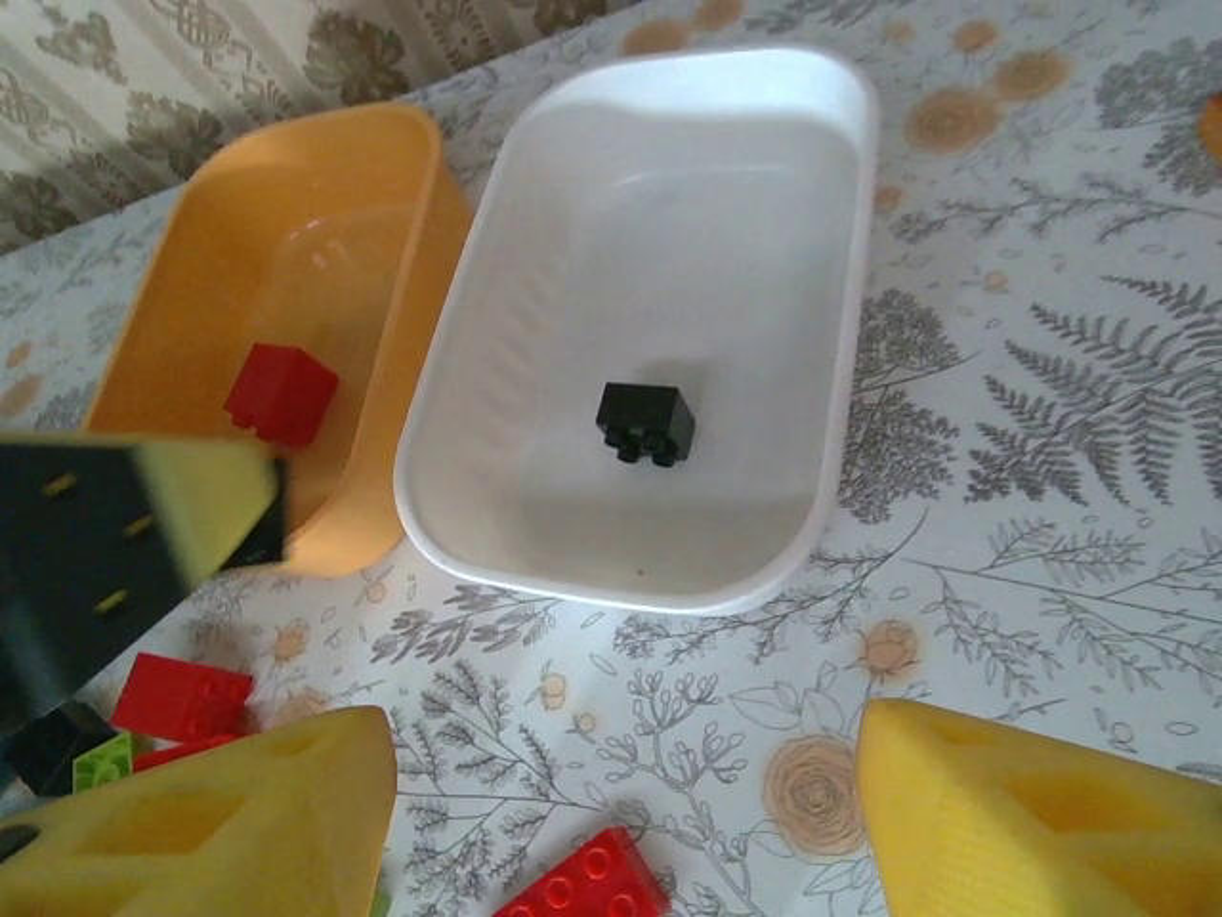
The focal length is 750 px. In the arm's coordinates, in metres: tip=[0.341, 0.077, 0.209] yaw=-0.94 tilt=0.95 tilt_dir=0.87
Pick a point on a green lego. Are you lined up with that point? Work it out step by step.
Green lego: at (107, 763)
Spot straight below the gripper: (795, 801)
Gap right in the picture ~ -0.298 m
Gap up in the picture ~ 0.022 m
Picture right, in the arm's axes = (cos(yaw), sin(yaw)) = (cos(-0.94), sin(-0.94)) = (0.590, -0.808)
Picture up, in the arm's axes = (-sin(yaw), cos(yaw)) = (0.808, 0.590)
Move = gap right * picture right + gap up * picture up = -0.298 * (0.590, -0.808) + 0.022 * (0.808, 0.590) = (-0.158, 0.254) m
New position = tip + move = (0.341, 0.077) + (-0.158, 0.254) = (0.183, 0.331) m
Distance to move = sqrt((-0.158)**2 + 0.254**2) = 0.299 m
Lined up (within 0.02 m)? 0.299 >= 0.02, so no
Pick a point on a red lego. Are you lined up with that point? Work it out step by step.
Red lego: at (281, 392)
Spot straight below the gripper: (795, 801)
Gap right in the picture ~ -0.220 m
Gap up in the picture ~ 0.187 m
Picture right, in the arm's axes = (cos(yaw), sin(yaw)) = (cos(-0.94), sin(-0.94)) = (0.590, -0.808)
Picture up, in the arm's axes = (-sin(yaw), cos(yaw)) = (0.808, 0.590)
Move = gap right * picture right + gap up * picture up = -0.220 * (0.590, -0.808) + 0.187 * (0.808, 0.590) = (0.021, 0.288) m
New position = tip + move = (0.341, 0.077) + (0.021, 0.288) = (0.362, 0.365) m
Distance to move = sqrt(0.021**2 + 0.288**2) = 0.289 m
Lined up (within 0.02 m)? 0.289 >= 0.02, so no
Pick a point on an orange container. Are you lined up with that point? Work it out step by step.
Orange container: at (316, 237)
Spot straight below the gripper: (795, 801)
Gap right in the picture ~ -0.242 m
Gap up in the picture ~ 0.312 m
Picture right, in the arm's axes = (cos(yaw), sin(yaw)) = (cos(-0.94), sin(-0.94)) = (0.590, -0.808)
Picture up, in the arm's axes = (-sin(yaw), cos(yaw)) = (0.808, 0.590)
Move = gap right * picture right + gap up * picture up = -0.242 * (0.590, -0.808) + 0.312 * (0.808, 0.590) = (0.109, 0.380) m
New position = tip + move = (0.341, 0.077) + (0.109, 0.380) = (0.450, 0.457) m
Distance to move = sqrt(0.109**2 + 0.380**2) = 0.395 m
Lined up (within 0.02 m)? 0.395 >= 0.02, so no
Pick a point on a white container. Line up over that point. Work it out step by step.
White container: at (669, 237)
Spot straight below the gripper: (795, 801)
Gap right in the picture ~ -0.029 m
Gap up in the picture ~ 0.254 m
Picture right, in the arm's axes = (cos(yaw), sin(yaw)) = (cos(-0.94), sin(-0.94)) = (0.590, -0.808)
Picture up, in the arm's axes = (-sin(yaw), cos(yaw)) = (0.808, 0.590)
Move = gap right * picture right + gap up * picture up = -0.029 * (0.590, -0.808) + 0.254 * (0.808, 0.590) = (0.188, 0.173) m
New position = tip + move = (0.341, 0.077) + (0.188, 0.173) = (0.529, 0.250) m
Distance to move = sqrt(0.188**2 + 0.173**2) = 0.255 m
Lined up before the move (within 0.02 m)? 0.255 >= 0.02, so no
